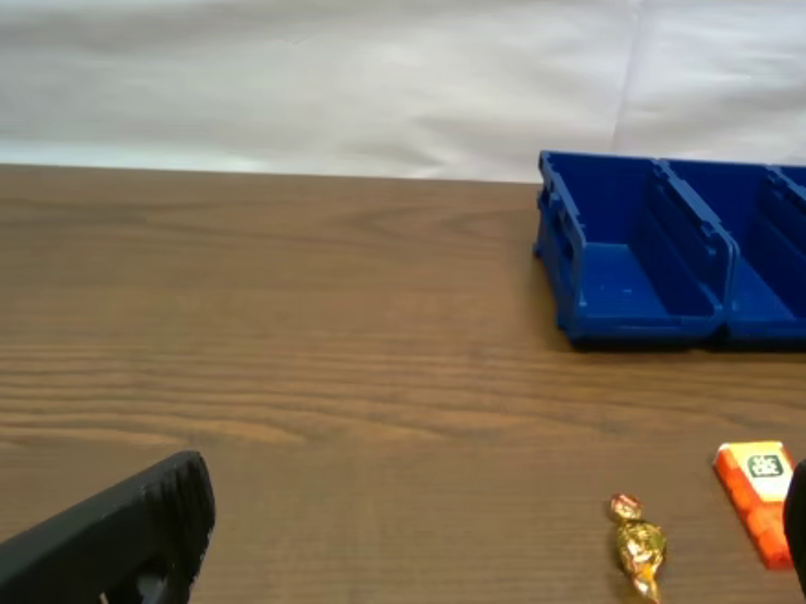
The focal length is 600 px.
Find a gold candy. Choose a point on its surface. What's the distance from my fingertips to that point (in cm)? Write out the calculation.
Where the fingertips would meet: pixel (488, 495), depth ≈ 9.6 cm
Gold candy: pixel (639, 540), depth ≈ 26.1 cm
Ahead = object depth − fingertip depth = 26.1 − 9.6 = 16.5 cm
Right of the fingertips ≈ 6.7 cm
Down from the fingertips ≈ 8.1 cm
Distance = √(ahead² + right² + down²) = √(16.5² + 6.7² + 8.1²) = 19.6 cm
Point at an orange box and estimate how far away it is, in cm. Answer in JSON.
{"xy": [753, 467], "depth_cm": 30.5}
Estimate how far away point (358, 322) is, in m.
0.40
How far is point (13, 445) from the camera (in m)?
0.29
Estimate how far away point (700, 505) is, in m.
0.30
